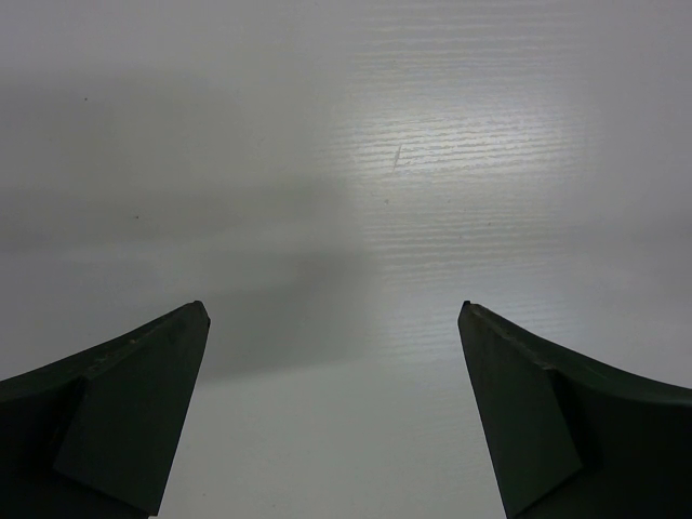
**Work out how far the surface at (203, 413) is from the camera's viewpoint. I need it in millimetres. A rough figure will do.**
~226 millimeters.

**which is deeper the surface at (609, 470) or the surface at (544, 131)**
The surface at (544, 131).

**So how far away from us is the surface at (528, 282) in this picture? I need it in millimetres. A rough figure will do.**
~236 millimeters.

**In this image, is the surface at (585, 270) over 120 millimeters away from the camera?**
Yes.

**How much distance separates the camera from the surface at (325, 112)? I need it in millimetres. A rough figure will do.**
~197 millimeters.

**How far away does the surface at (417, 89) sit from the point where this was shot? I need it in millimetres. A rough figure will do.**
~200 millimeters.

